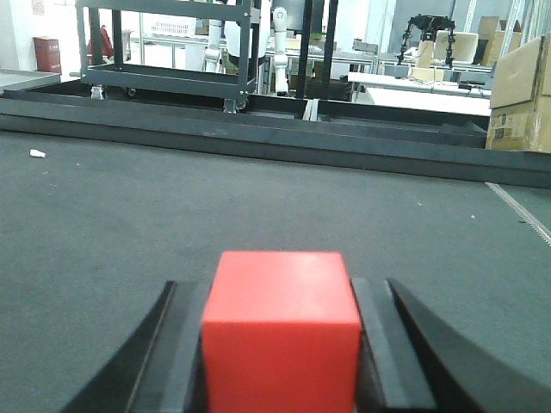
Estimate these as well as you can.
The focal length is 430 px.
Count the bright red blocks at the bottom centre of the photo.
There is one bright red block at the bottom centre.

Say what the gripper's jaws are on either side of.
The gripper's jaws are on either side of a red block.

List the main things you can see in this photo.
In view are a red block, dark gripper jaws, a dark grey surface with a raised black edge, a black metal frame, cardboard boxes, white robot arms and white tables.

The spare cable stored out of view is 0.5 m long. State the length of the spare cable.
The spare cable is 0.5 m long.

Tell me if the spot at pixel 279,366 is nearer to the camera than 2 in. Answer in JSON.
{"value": false}

